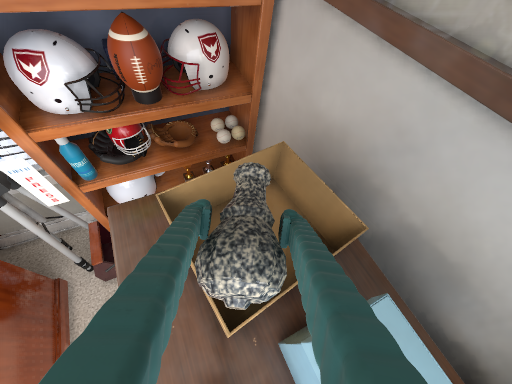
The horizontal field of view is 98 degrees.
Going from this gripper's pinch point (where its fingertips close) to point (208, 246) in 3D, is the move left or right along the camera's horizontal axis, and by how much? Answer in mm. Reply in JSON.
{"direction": "left", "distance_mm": 34}

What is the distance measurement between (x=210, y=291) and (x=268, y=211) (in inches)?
4.24

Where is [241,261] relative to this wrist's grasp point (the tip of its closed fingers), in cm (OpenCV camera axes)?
(0.1, 2.3, -9.5)

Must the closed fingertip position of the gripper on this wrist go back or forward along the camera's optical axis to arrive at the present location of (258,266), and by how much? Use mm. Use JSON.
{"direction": "back", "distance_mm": 93}

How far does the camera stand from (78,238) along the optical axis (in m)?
1.495

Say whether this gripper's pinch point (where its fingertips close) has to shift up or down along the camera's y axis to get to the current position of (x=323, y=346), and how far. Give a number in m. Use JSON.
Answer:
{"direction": "down", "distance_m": 0.025}

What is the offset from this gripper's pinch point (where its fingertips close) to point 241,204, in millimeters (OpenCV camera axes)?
(-3, -27, -44)

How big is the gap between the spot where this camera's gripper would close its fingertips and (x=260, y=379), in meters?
0.293

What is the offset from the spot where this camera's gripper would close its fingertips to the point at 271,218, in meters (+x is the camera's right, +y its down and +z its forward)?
(0.033, -0.009, -0.034)

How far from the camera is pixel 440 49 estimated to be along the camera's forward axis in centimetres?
33.6

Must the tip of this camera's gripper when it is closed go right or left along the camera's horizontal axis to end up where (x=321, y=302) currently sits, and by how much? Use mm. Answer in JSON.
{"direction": "right", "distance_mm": 45}

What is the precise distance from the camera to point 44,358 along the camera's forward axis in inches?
39.79

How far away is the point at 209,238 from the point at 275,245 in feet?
0.230

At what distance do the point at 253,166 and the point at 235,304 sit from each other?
0.166 meters

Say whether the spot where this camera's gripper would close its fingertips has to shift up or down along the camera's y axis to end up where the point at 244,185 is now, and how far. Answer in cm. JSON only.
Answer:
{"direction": "up", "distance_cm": 5.0}

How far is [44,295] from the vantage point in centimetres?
114.1

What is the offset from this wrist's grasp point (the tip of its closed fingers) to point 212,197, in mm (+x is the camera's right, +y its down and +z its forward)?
(-87, -28, 214)

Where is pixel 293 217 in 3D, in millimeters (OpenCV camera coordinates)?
(48, 33, 284)

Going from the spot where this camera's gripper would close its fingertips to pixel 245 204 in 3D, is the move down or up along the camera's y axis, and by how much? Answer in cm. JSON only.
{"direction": "up", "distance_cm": 2.7}

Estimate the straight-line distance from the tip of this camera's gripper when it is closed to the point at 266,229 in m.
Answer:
0.064
